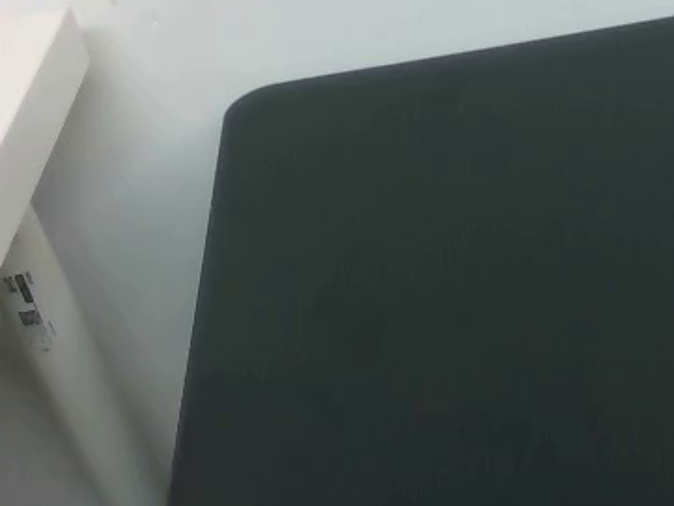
Question: What's the length of the vector from the point at <303, 419> to the point at <603, 226>?
1) 4 centimetres
2) 8 centimetres
3) 16 centimetres
4) 2 centimetres
Answer: 3

Question: Estimate, in the real 3D scene, the distance from the point at <256, 407> to the point at <75, 443>.
1) 21 centimetres
2) 10 centimetres
3) 42 centimetres
4) 5 centimetres
Answer: 3

Question: how much further back is the point at <75, 443> compared to the point at <523, 361>
1) 66 centimetres
2) 113 centimetres
3) 38 centimetres
4) 22 centimetres
Answer: 3

Question: In terms of depth, which comes first from the camera: the point at <348, 163> or the point at <603, 226>?
1) the point at <348, 163>
2) the point at <603, 226>
Answer: 2

Question: From where this photo was taken, how far away is the point at <346, 473>?
1) 42 centimetres
2) 22 centimetres
Answer: 1

